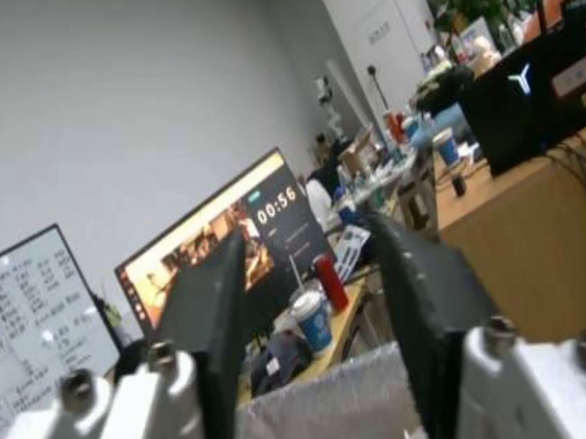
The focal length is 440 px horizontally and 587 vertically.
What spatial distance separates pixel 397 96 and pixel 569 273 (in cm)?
452.2

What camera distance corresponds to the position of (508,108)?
4.393ft

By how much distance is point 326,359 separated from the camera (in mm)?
1147

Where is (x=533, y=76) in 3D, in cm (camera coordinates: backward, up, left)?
(-128.1, 30.5, -68.4)

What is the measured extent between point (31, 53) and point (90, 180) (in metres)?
0.76

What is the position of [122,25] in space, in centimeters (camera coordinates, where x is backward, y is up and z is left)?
(-374.3, 125.8, 147.5)

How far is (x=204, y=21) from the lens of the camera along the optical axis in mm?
4822

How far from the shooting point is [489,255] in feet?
4.37

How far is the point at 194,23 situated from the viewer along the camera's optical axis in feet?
15.23

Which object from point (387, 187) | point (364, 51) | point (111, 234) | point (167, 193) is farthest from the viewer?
point (364, 51)

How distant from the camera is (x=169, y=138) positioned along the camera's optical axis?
374.7 centimetres

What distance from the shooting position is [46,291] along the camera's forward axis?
241.9 cm

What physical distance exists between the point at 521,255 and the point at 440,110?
4.673ft

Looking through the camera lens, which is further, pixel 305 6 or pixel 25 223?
pixel 305 6

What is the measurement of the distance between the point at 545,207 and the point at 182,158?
3.06 m

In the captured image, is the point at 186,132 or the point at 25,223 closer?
the point at 25,223

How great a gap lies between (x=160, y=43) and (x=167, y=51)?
9.0cm

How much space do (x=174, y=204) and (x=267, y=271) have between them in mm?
2356

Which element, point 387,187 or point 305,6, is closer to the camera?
point 387,187

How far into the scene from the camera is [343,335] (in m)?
1.25

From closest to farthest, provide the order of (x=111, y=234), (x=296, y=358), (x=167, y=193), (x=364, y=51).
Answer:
(x=296, y=358) < (x=111, y=234) < (x=167, y=193) < (x=364, y=51)

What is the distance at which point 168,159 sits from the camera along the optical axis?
367.1 cm

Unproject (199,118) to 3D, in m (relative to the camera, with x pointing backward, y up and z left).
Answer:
(-4.169, 0.720, 0.897)
